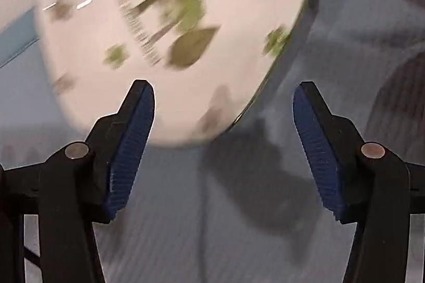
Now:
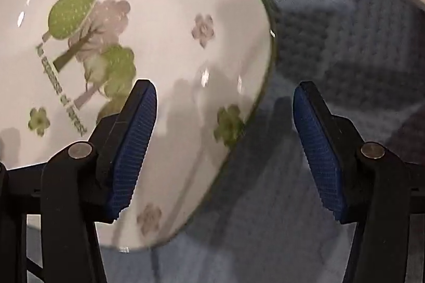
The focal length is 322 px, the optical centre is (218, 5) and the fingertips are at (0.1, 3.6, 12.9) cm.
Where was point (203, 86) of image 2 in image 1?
[256, 20]
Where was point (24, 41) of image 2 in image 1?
out of view
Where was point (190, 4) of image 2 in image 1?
out of view
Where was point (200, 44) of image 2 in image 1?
out of view
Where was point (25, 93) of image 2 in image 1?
[108, 34]
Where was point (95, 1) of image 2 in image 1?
out of view
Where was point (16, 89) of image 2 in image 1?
[99, 31]
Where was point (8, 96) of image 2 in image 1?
[91, 37]
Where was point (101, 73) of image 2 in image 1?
[176, 14]
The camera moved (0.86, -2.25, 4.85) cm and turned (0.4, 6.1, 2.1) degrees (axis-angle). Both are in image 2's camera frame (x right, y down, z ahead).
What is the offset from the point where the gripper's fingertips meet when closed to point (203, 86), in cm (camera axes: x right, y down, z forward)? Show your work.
Match in image 1: (256, 20)
Lens distortion: small
Corrected for the turn = (256, 20) rotated by (-0.4, -6.1, -2.1) degrees = (222, 21)
Disparity in y = 21 - 86 = -65 px
Pixels from centre = 21 - 5 = 16 px
Depth = (focal length · move down - pixels from centre · move ahead) / disparity = (322 · (-2.25) - 16 · 4.85) / (-65) = (-724.5 - 77.6) / (-65) = -802.1 / (-65) = 12.3 cm
Right of the camera = (x - centre x) · depth / focal length = (203 - 218) · 12.3 / 322 = -0.6 cm
Down from the camera = (y - centre y) · depth / focal length = (86 - 5) · 12.3 / 322 = 3.1 cm
From the fingertips = (right, down, depth) - fingertips = (-0.6, 3.1, 12.3) - (0.1, 3.6, 12.9) = (-0.7, -0.5, -0.6) cm
Between the fingers? yes
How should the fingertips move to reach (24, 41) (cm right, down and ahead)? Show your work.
Match in image 1: out of view, so can't triangulate
Depth by eye ≈ 15.5 cm
Right of the camera ≈ -10.8 cm
Down from the camera ≈ 2.0 cm
From the fingertips = (right, down, depth) - fingertips = (-10.8, 2.0, 15.5) - (0.1, 3.6, 12.9) = (-10.9, -1.6, 2.6) cm
Between the fingers? no
